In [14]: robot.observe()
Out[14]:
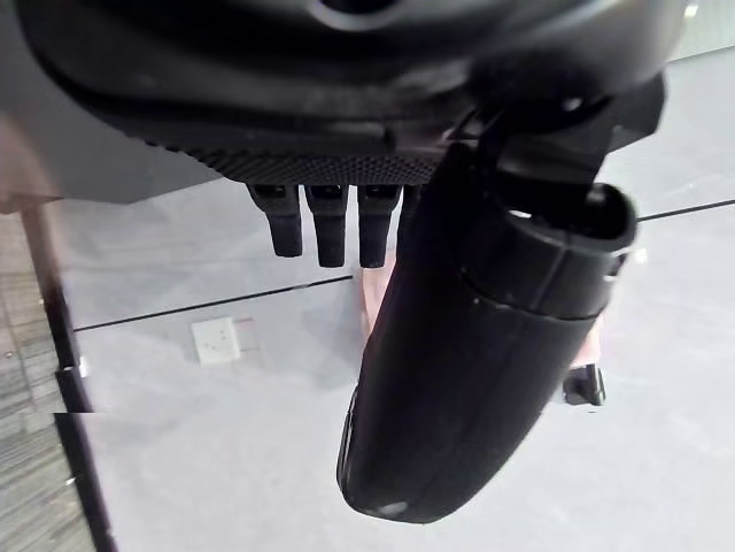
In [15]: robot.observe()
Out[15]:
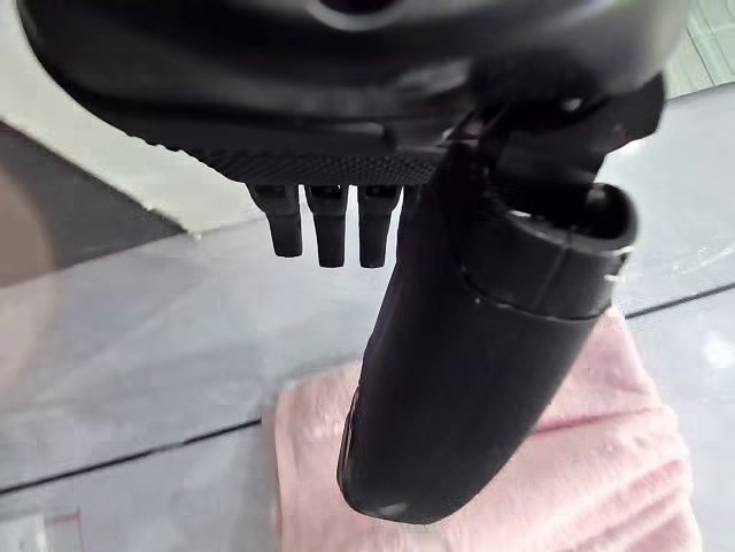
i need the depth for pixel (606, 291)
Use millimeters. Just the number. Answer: 50
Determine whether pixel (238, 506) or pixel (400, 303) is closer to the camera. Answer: pixel (400, 303)
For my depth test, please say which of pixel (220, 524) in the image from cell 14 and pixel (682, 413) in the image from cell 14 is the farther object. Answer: pixel (220, 524) in the image from cell 14
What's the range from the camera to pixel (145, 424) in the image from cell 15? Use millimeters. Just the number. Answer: 381
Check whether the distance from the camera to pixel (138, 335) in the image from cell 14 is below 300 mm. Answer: No
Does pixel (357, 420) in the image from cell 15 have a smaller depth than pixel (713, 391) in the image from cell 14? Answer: Yes
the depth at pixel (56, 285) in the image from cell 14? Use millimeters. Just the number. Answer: 777
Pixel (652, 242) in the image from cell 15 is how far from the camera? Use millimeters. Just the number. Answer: 394
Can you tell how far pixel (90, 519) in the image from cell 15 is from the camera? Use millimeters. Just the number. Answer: 367
